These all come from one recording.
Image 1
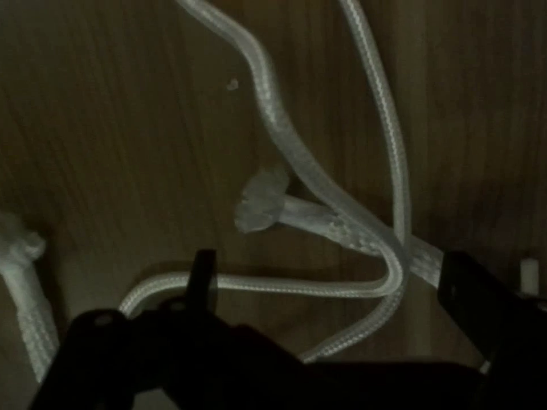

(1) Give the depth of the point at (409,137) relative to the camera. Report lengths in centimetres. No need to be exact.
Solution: around 17 cm
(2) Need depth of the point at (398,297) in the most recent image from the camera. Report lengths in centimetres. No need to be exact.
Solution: around 19 cm
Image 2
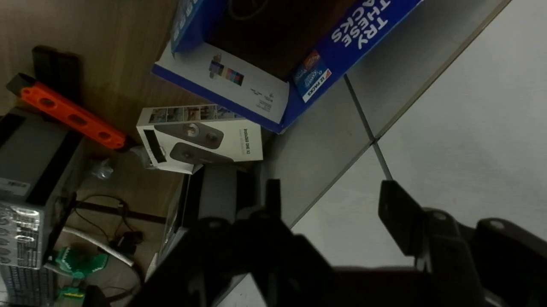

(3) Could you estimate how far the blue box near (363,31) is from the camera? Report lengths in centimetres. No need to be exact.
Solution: around 33 cm
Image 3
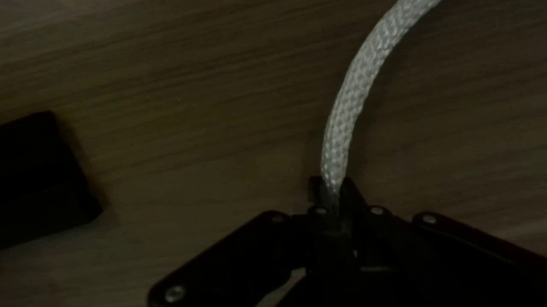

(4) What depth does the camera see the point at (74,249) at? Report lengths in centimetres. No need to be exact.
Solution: around 20 cm
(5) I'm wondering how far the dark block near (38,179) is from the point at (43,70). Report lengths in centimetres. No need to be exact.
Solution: around 6 cm
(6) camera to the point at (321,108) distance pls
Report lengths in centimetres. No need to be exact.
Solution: around 18 cm
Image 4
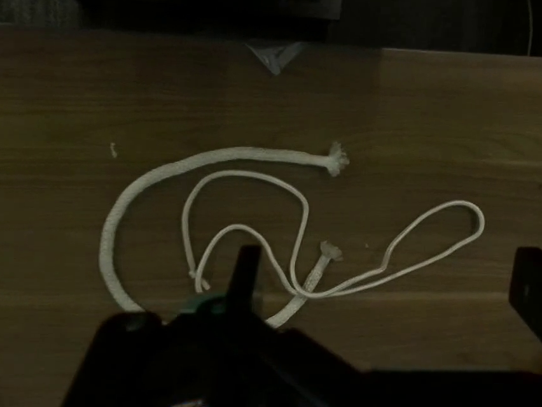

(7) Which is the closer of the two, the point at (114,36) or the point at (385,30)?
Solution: the point at (114,36)
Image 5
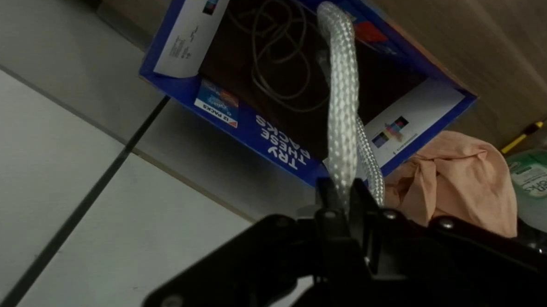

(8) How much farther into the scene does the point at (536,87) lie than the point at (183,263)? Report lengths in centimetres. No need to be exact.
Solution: around 29 cm
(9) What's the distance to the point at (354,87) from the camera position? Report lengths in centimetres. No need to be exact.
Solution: around 17 cm
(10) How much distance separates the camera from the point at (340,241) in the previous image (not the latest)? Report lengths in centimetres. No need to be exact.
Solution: around 54 cm
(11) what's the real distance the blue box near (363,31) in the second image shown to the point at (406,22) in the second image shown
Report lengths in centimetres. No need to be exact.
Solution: around 11 cm
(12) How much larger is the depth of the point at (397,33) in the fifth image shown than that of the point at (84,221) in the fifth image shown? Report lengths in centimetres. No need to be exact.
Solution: around 5 cm
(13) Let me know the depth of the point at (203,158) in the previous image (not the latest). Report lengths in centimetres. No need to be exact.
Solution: around 50 cm
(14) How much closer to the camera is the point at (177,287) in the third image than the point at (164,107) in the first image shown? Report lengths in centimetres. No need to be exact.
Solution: 8 cm
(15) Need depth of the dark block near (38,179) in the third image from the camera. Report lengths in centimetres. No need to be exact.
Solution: around 17 cm
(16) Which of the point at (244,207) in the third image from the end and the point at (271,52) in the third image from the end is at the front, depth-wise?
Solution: the point at (271,52) in the third image from the end
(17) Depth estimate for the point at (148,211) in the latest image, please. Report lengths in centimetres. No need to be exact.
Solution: around 27 cm
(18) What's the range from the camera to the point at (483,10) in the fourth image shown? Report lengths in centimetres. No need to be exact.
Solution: around 133 cm
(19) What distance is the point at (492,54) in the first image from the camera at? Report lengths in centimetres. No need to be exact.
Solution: around 16 cm
